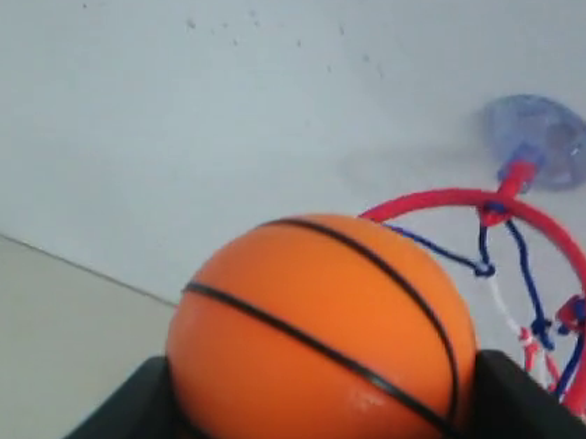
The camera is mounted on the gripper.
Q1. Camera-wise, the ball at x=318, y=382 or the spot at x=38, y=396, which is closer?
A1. ball at x=318, y=382

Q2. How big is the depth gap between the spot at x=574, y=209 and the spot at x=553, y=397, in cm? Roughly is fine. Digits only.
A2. 14

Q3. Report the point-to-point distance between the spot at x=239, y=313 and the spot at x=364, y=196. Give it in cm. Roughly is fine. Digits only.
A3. 21

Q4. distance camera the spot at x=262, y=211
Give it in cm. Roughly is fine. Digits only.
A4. 38

